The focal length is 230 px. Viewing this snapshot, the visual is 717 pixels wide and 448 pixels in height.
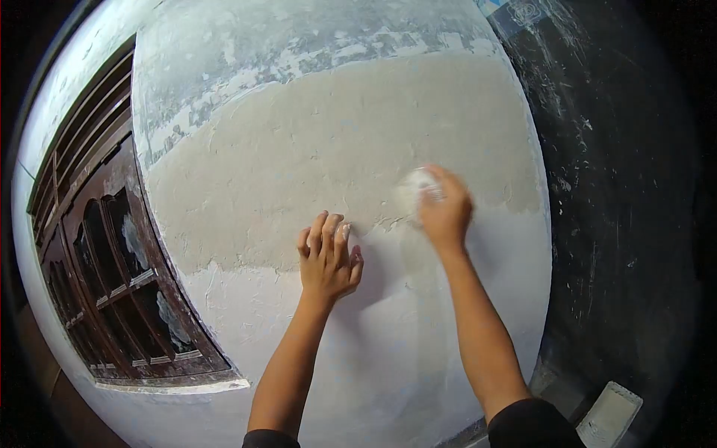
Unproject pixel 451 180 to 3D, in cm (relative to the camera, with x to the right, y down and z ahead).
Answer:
(13.2, -7.0, 30.0)

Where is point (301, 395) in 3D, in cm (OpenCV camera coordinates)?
(-7.7, 22.6, 24.5)

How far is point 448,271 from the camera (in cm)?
30.0

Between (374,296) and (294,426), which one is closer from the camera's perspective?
(294,426)

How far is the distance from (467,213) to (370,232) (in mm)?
164

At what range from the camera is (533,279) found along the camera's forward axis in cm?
50.2

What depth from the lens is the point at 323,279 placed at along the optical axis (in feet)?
1.12

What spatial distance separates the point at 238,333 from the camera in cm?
37.5

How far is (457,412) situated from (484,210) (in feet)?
2.16

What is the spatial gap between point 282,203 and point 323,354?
31.8 cm

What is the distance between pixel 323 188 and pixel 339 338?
295 mm

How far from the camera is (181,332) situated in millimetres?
391

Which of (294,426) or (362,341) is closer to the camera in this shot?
(294,426)

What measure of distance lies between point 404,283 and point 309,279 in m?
0.18

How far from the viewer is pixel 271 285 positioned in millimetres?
373

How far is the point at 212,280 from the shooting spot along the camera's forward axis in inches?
13.83

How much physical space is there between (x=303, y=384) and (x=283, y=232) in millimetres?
241

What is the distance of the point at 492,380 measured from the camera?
0.723 feet

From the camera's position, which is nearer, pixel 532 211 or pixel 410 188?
pixel 410 188

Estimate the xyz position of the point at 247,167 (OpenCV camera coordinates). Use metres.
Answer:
(-0.181, -0.102, 0.334)

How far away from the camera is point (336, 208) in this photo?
37.4 cm
